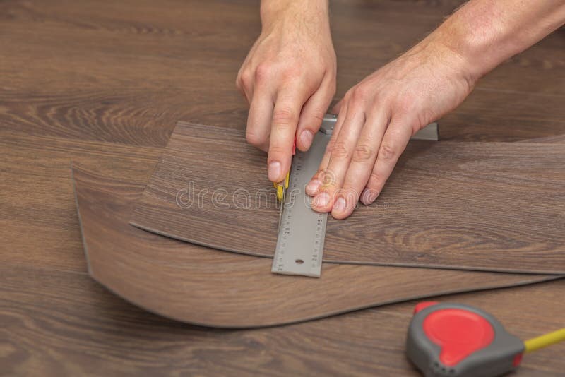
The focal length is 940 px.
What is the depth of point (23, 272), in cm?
87.5
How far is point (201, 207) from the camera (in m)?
0.925
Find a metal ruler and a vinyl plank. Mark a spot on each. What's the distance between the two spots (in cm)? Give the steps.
Metal ruler: pixel (301, 212), depth: about 92.9 cm
Vinyl plank: pixel (235, 273), depth: about 85.7 cm
Offset across the image: about 8.1 cm
Depth offset = 92.9 - 85.7 = 7.2 cm
Distance = sqrt(offset across the image^2 + depth offset^2) = sqrt(8.1^2 + 7.2^2) = 10.8 cm
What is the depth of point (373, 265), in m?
0.866
